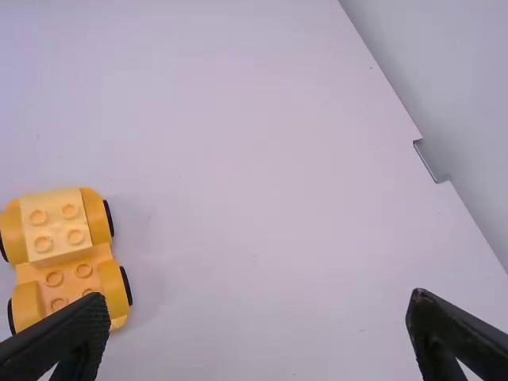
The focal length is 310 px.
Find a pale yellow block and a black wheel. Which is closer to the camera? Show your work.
Pale yellow block: pixel (53, 216), depth ≈ 17.9 cm
Black wheel: pixel (122, 270), depth ≈ 20.1 cm
Compare the depths: 17.9 < 20.1
Closer to the camera: pale yellow block
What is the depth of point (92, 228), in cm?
19.2
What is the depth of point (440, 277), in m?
0.33
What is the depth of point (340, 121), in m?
0.37
